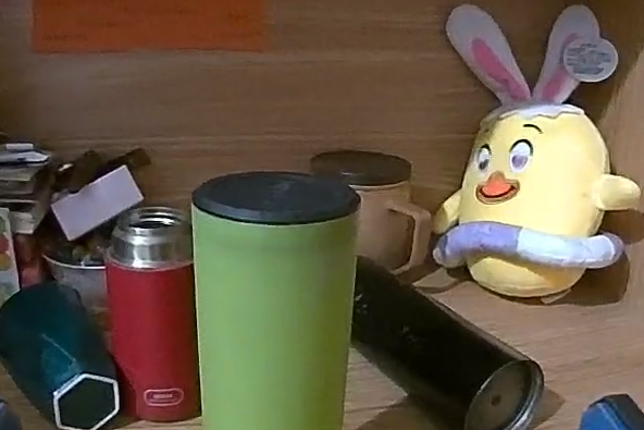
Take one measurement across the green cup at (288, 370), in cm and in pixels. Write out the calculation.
Physical size ≈ 5.9 cm
Endpoints: (200, 370), (346, 370)
Apparent size = 346 - 200 = 146 px
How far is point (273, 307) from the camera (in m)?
0.245
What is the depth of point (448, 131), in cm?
66.9
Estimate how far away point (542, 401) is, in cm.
43.5
